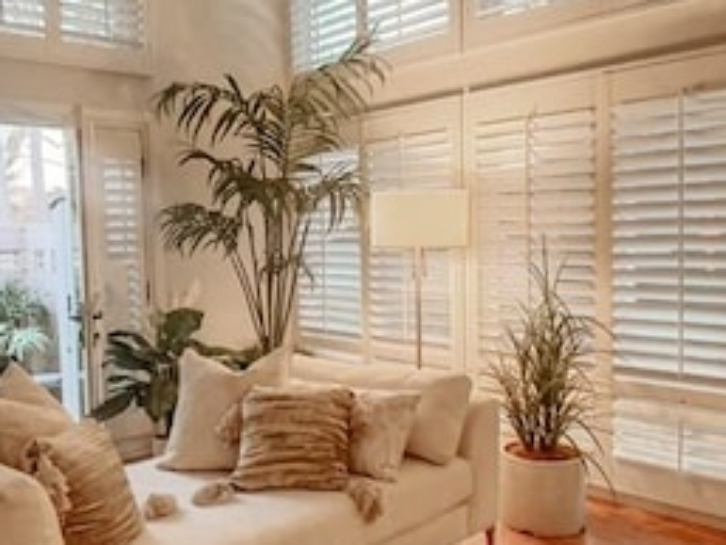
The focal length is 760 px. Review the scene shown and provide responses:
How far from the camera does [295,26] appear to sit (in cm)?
490

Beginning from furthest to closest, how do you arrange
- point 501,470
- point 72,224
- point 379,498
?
point 72,224 > point 501,470 > point 379,498

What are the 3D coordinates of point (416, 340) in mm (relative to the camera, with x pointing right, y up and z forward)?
(268, -365, 4158)

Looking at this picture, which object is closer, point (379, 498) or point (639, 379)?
point (379, 498)

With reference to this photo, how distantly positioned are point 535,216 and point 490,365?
816mm

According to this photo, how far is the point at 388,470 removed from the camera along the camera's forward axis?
2680 millimetres

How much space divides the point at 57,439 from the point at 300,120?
2.55m

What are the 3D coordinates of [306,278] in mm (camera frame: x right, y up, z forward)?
(-386, -36, 4920)

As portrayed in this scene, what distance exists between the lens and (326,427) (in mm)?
2660

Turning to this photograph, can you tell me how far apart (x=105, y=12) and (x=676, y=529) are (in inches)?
148

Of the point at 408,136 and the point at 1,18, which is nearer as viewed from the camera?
the point at 1,18

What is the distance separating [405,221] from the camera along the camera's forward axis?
3663 mm

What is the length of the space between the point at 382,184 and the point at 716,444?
2176 mm

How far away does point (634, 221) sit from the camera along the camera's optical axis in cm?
354

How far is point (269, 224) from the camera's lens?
13.5ft

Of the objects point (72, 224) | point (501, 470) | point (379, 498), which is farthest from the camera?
point (72, 224)

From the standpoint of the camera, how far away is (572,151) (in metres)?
3.71

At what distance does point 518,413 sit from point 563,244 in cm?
85

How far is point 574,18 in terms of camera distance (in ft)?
12.1

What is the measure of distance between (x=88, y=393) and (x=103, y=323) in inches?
15.4

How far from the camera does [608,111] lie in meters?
3.59

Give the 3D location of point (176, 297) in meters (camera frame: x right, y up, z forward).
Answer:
(-1.11, -0.15, 4.39)

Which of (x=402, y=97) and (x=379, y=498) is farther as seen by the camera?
(x=402, y=97)
